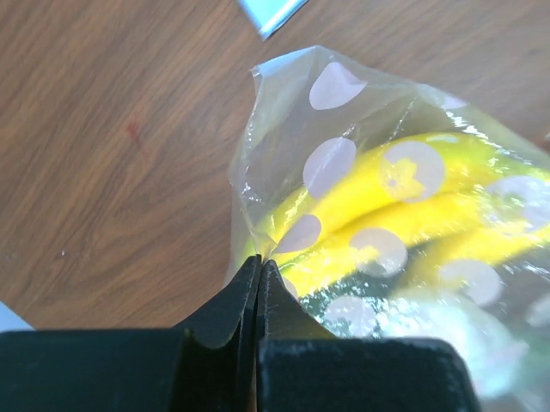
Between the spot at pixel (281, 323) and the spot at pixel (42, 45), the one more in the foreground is the spot at pixel (281, 323).
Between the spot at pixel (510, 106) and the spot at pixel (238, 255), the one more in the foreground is the spot at pixel (510, 106).
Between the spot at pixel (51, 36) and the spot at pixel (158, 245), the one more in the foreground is the spot at pixel (51, 36).
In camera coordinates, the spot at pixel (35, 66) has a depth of 23.3 cm.
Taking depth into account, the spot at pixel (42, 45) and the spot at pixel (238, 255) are 20.3 cm apart.
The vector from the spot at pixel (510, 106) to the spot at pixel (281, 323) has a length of 21.6 cm.
